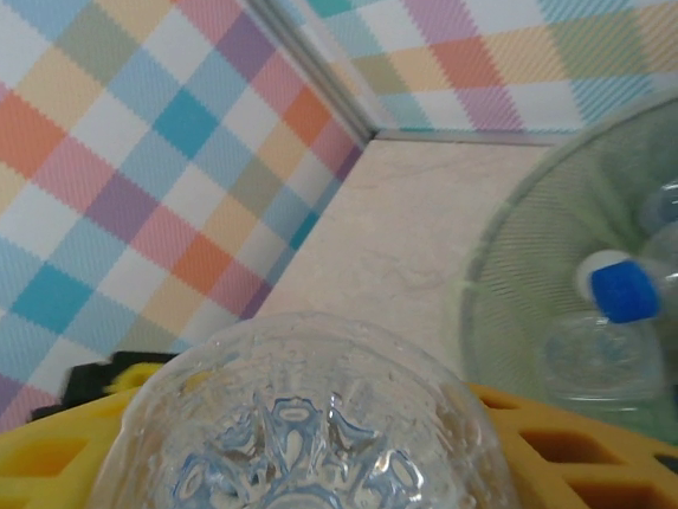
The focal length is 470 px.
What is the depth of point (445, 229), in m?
0.681
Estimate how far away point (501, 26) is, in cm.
57.5
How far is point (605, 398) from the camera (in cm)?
23.0
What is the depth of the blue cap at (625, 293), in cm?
22.7
